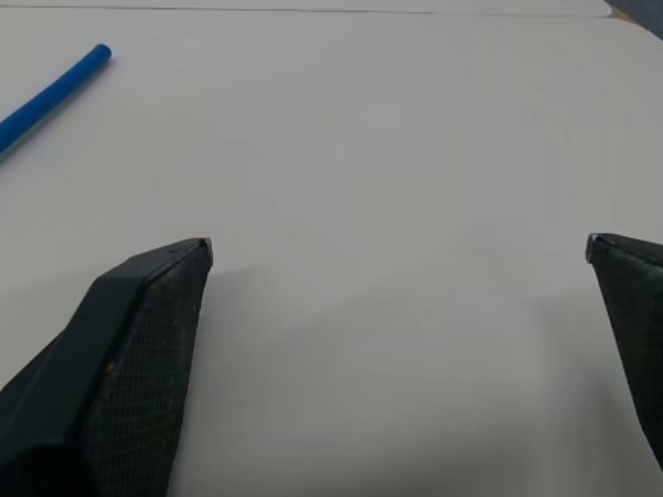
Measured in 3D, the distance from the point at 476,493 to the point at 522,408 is 1.7 centimetres.
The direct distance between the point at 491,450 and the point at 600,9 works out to 24.3 centimetres.
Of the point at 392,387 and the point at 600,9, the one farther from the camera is the point at 600,9.
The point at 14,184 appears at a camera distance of 13.1 centimetres.
